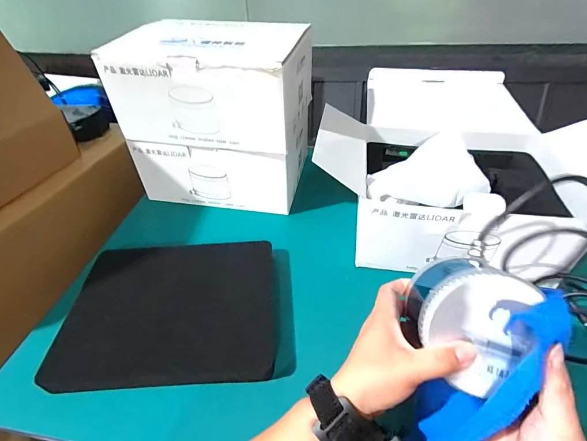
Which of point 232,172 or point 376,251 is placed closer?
point 376,251

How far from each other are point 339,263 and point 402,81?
0.428 metres

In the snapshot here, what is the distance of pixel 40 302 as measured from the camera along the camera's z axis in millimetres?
562

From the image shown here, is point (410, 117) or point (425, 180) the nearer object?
point (425, 180)

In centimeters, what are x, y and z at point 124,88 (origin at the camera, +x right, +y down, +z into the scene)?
(-24.0, -18.8, 47.0)

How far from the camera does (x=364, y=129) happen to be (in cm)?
54.3

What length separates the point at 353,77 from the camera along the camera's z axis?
0.925 m

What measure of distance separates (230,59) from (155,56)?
10.7 cm

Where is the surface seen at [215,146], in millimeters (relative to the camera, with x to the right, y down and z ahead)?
(-119, -113, 502)

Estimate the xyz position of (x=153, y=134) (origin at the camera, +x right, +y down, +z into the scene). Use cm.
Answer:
(-21.6, -13.3, 50.9)

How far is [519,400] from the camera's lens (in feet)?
0.757

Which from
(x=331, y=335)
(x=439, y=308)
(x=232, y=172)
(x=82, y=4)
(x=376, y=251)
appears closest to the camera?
(x=439, y=308)

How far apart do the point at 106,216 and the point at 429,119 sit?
644 millimetres

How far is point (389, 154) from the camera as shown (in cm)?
54.7

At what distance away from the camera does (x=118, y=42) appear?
484mm

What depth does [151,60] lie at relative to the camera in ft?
1.423

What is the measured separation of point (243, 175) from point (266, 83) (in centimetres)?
16.3

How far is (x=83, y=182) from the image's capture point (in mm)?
587

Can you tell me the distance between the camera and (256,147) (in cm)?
48.6

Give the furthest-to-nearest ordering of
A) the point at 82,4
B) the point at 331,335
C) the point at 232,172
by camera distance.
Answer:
the point at 82,4, the point at 232,172, the point at 331,335

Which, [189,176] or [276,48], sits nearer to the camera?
[276,48]

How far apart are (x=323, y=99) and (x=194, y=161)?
53.3 centimetres

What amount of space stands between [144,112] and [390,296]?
1.394 ft
